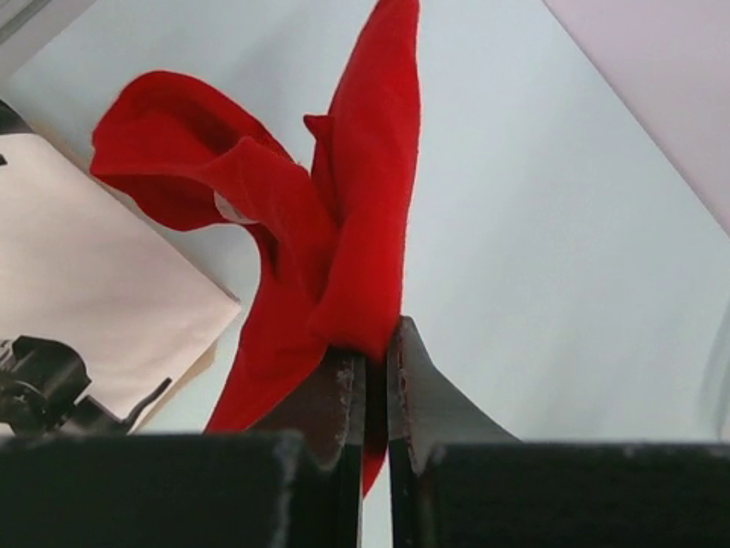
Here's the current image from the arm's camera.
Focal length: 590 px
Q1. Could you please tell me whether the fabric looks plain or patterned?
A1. The fabric looks plain, in a solid red with no printed pattern.

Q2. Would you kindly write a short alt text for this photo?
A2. A dark gripper holds a crumpled red cloth above a pale surface.

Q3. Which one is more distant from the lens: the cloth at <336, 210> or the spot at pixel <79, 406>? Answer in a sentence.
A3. The spot at pixel <79, 406> lies farther out.

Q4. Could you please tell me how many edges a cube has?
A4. Twelve edges

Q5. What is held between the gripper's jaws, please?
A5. A piece of red cloth is held between the gripper's jaws.

